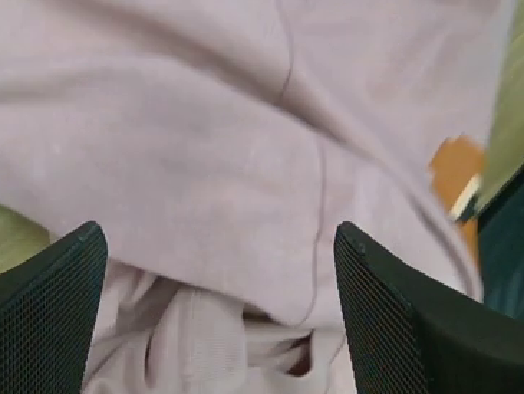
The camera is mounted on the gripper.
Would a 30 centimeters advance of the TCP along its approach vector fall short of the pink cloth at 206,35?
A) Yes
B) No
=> B)
